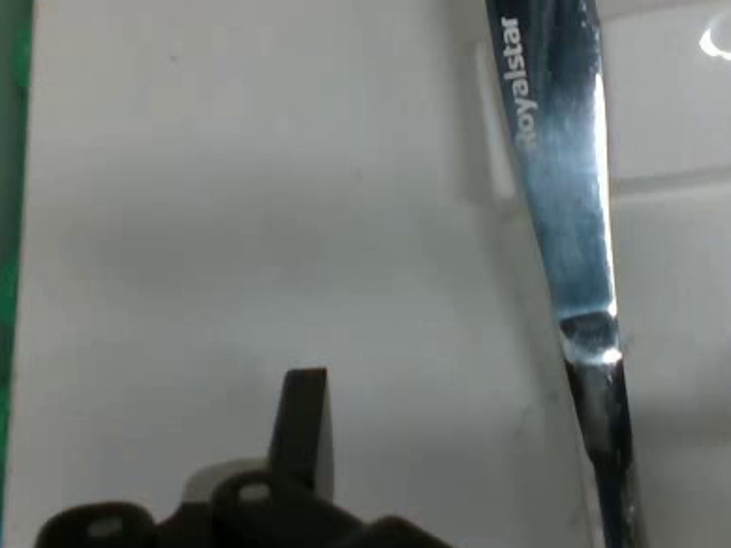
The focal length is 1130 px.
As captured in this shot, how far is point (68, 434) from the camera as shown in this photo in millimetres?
246

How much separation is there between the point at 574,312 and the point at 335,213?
5.3cm

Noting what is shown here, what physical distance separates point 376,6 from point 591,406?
9.1 centimetres

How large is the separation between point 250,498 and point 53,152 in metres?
0.138

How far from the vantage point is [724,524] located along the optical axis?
0.702 ft

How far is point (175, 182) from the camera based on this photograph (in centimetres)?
24.2

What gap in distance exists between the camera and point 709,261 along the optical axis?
0.215m

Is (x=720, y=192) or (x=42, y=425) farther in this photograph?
(x=42, y=425)

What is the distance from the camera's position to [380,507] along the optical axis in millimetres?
228

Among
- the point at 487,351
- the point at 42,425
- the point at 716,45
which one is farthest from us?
the point at 42,425

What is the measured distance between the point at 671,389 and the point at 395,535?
113 mm

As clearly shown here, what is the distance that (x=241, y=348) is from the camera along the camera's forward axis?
23.7 cm

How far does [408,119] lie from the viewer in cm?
23.0

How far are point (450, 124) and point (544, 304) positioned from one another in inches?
1.61

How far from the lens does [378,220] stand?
9.08 inches

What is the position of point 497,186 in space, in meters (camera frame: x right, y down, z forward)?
(0.025, -0.016, 0.211)

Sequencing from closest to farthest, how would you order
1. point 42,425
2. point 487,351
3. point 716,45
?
point 716,45
point 487,351
point 42,425

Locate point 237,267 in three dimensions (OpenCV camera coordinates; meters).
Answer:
(-0.027, -0.001, 0.238)

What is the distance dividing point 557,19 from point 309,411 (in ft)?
0.293

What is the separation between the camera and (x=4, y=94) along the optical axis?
479 mm

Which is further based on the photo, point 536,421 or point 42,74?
point 42,74

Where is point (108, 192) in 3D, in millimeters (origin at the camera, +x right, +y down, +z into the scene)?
(-55, -18, 246)

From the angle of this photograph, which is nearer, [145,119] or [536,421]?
[536,421]
